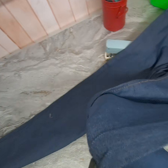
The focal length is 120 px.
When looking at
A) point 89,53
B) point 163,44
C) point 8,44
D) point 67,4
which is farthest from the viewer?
point 8,44

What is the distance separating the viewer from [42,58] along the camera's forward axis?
540 mm

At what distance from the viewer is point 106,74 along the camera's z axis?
17.13 inches

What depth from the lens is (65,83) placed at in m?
0.47

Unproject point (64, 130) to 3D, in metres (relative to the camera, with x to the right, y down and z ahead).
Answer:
(-0.060, 0.143, 0.405)

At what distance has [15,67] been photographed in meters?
0.55

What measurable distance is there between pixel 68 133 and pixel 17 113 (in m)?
0.21

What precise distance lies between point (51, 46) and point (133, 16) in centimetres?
35.9

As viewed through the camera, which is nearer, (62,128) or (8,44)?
(62,128)

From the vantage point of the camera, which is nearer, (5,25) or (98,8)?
(5,25)

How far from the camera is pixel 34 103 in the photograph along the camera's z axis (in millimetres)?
476

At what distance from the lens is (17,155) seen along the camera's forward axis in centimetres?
40.0

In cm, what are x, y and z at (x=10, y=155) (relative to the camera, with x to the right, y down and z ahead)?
(-22.3, 20.8, 40.4)

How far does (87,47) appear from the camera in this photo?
1.661 feet

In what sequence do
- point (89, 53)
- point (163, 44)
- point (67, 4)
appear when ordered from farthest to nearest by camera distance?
point (67, 4) > point (89, 53) > point (163, 44)

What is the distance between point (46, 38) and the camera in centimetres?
57.4

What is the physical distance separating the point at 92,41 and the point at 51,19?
19.5 centimetres

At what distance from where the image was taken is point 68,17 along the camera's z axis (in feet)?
1.88

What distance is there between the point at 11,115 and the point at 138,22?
1.923ft

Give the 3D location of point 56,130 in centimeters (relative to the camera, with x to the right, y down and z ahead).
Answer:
(-8.7, 14.3, 41.2)

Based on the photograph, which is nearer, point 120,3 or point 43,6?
point 120,3

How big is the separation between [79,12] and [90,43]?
6.49 inches

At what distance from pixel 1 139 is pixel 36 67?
262 mm
